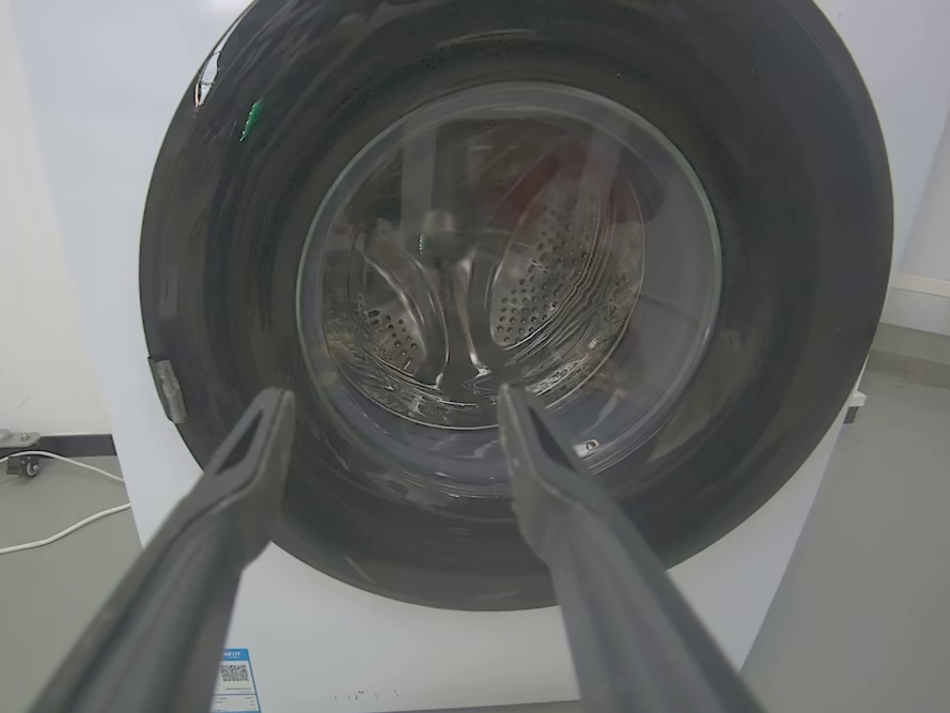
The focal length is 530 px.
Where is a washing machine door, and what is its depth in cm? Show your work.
Position in the image: (228, 266)
Opposite edges: (142, 305), (881, 305)
Size in pixels = 881 − 142 = 739 px
True size ≈ 48.8 cm
Depth = focal length × true size / size in pixels = 530 × 48.8 / 739 = 35.0 cm
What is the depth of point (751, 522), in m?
0.479
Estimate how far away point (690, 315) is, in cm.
40.2
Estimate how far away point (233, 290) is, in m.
0.347
